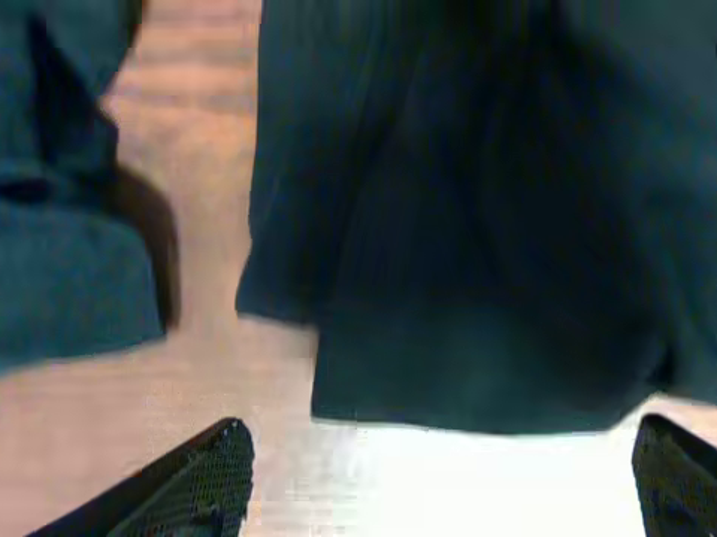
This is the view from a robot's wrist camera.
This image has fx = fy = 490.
Query: Along the hand's own axes, what displacement gets it to the black cloth @ [51, 276]?
Result: Left 4.7 inches, then up 0.1 inches, then forward 2.6 inches.
